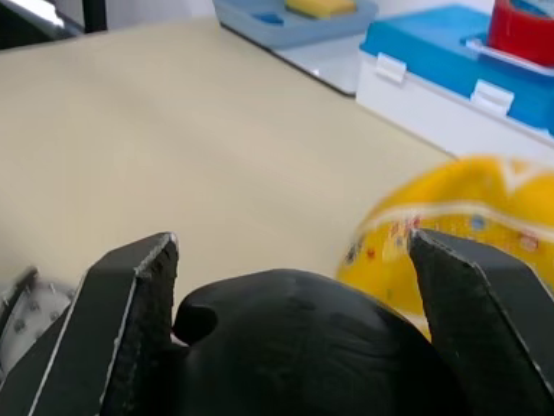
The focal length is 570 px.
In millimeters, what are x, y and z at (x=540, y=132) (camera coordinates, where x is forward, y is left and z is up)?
(519, -234, 67)

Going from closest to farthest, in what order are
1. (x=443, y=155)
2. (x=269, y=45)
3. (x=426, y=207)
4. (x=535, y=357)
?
(x=535, y=357), (x=426, y=207), (x=443, y=155), (x=269, y=45)

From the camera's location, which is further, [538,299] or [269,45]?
[269,45]

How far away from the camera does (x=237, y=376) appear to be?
71mm

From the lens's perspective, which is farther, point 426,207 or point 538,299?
point 426,207

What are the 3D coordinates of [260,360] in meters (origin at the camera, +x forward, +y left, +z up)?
(0.072, 0.002, -0.019)

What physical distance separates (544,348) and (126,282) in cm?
5.0

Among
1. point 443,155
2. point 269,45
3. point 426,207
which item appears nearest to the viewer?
point 426,207

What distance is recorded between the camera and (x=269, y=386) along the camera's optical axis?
70 mm

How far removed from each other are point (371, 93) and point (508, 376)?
0.610m

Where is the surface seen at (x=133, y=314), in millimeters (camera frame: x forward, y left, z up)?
(70, 18, -13)

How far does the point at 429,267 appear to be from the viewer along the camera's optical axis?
92 millimetres

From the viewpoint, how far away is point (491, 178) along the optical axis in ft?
0.930

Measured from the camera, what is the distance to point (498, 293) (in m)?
0.071

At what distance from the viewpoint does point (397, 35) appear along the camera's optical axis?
609mm

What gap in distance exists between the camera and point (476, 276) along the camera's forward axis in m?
0.076

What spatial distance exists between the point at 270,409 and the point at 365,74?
61.6cm

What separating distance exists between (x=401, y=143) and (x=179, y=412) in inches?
22.53

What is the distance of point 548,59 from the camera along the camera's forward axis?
572 mm

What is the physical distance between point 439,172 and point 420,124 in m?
0.332

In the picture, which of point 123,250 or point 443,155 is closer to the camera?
point 123,250

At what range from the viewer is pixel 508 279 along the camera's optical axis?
0.074 m
